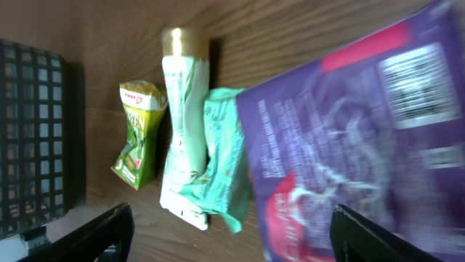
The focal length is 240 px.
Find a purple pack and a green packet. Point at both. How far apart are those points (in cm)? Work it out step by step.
Purple pack: at (352, 122), depth ≈ 11.6 cm
Green packet: at (144, 100), depth ≈ 27.2 cm
Difference in the image plane ≈ 16.3 cm
Depth difference = 27.2 - 11.6 = 15.6 cm
Straight-line distance = √(difference in the image plane² + depth difference²) = √(16.3² + 15.6²) = 22.6 cm
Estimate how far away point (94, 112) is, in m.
0.484
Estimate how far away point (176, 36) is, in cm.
22.4
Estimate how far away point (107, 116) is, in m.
0.440
